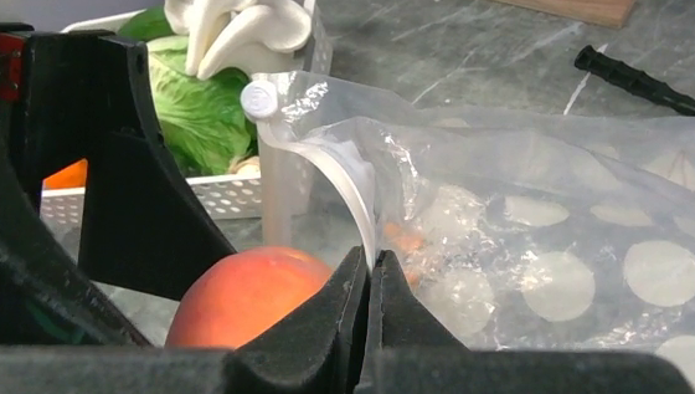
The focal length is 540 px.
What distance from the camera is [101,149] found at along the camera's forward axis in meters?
0.216

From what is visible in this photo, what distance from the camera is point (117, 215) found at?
0.734ft

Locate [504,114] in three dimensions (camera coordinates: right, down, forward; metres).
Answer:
(0.136, -0.071, 0.455)

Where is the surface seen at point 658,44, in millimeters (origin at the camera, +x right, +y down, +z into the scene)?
(267, -131, 437)

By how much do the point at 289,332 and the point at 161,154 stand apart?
149 mm

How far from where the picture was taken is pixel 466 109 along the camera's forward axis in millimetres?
467

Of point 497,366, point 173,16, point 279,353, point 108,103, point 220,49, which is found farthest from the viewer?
point 173,16

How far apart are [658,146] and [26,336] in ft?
1.335

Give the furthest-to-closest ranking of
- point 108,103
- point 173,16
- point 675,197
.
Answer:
point 173,16, point 675,197, point 108,103

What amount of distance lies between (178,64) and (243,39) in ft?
0.283

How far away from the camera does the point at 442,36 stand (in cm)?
52.1

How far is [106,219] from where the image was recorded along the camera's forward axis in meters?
0.225

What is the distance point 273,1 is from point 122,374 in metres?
0.455

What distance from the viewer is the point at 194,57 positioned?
44.1 centimetres

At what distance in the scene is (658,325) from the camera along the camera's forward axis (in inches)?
12.95

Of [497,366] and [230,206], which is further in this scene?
[230,206]

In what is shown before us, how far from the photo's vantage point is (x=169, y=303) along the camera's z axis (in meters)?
0.484

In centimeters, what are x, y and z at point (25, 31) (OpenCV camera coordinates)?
(-10.1, -5.2, 17.7)

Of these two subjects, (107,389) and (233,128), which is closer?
(107,389)

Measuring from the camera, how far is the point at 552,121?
436 mm

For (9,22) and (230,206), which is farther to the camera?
(230,206)

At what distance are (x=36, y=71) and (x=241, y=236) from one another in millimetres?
325

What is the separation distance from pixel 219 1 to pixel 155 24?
4.88 inches
